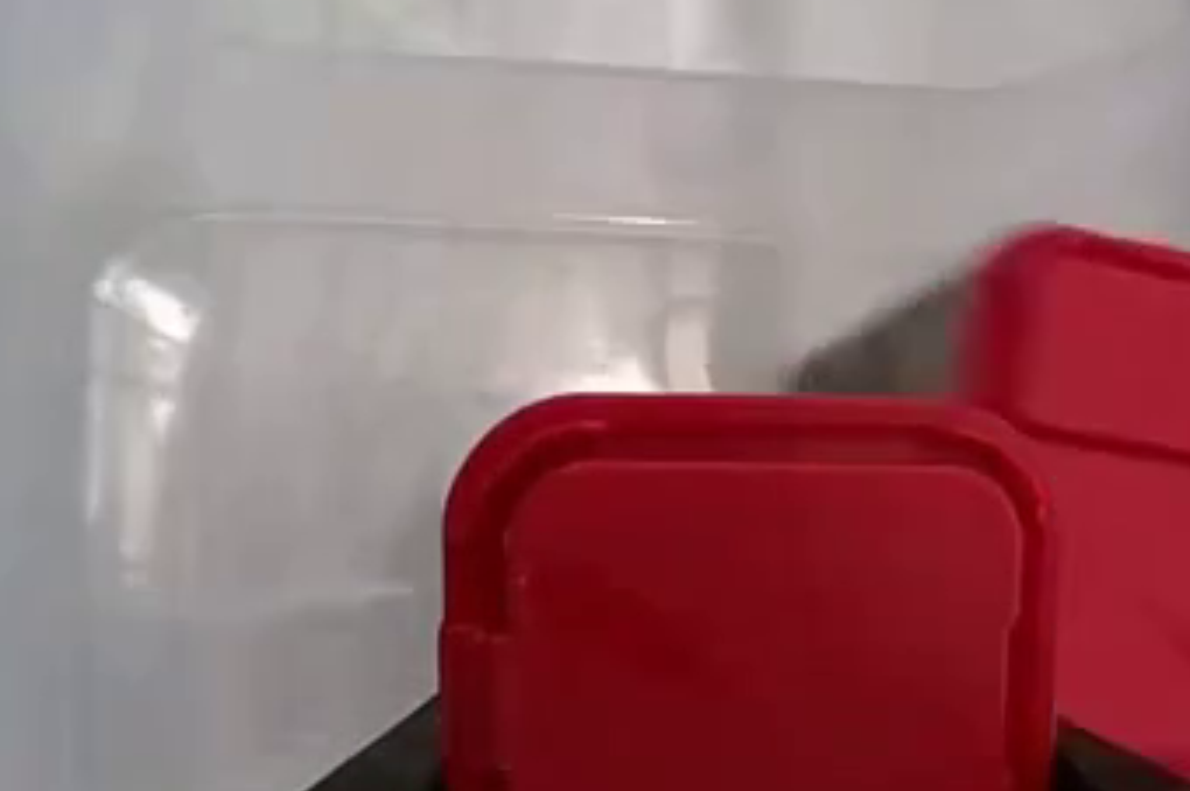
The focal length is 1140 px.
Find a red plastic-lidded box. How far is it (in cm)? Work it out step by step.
Location: (743, 652)
Edge pixels: (449, 785), (1044, 785)
Size in pixels = 1044 - 449 = 595 px
Physical size ~ 4.5 cm
Distance from the camera = focal length * physical size / size in pixels = 1140 * 4.5 / 595 = 8.6 cm
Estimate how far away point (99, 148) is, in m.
0.21
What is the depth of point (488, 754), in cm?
8.2
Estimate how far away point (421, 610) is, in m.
0.21
